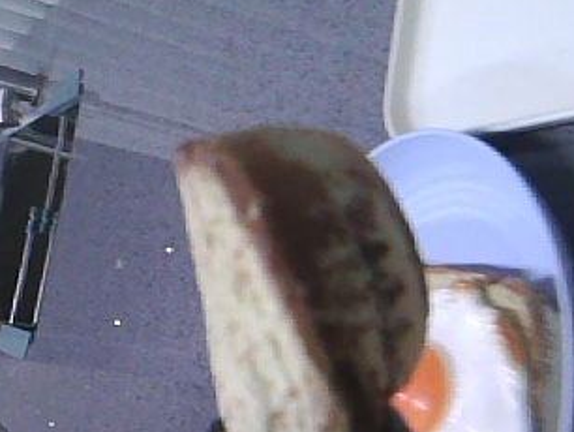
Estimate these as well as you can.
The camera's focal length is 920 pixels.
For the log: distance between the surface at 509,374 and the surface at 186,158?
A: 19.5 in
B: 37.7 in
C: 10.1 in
C
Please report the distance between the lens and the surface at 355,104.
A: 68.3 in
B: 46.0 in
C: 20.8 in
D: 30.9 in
C
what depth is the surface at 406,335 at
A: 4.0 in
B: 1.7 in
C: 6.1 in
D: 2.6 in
A
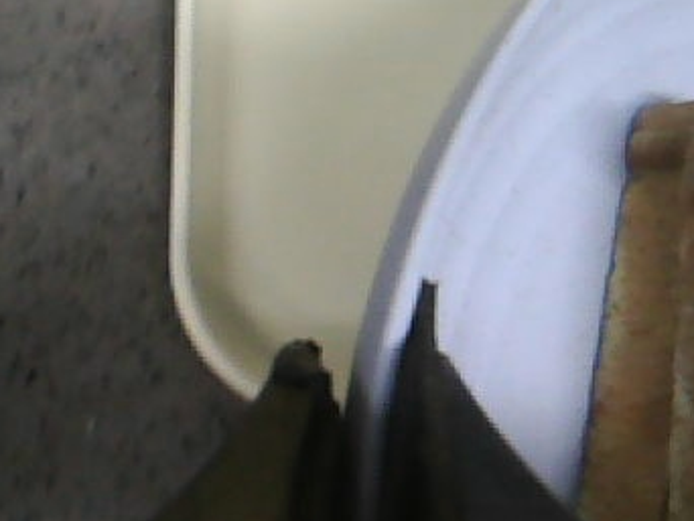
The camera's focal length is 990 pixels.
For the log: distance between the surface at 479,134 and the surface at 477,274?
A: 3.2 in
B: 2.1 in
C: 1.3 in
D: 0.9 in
D
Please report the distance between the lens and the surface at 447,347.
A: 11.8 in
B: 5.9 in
B
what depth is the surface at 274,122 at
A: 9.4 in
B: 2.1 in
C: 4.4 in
A
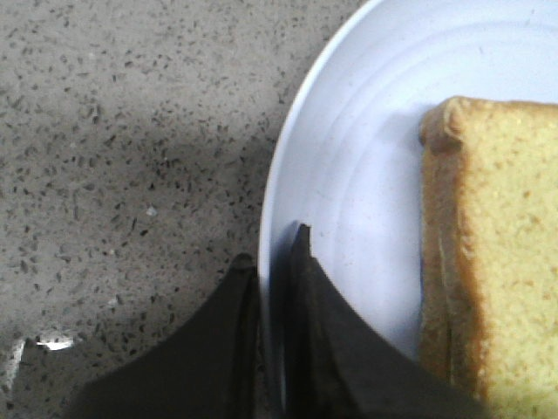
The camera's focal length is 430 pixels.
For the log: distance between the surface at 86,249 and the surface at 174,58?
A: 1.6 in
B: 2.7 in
B
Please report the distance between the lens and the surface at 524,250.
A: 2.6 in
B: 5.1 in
B
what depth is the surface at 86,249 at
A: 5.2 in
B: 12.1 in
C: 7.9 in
A
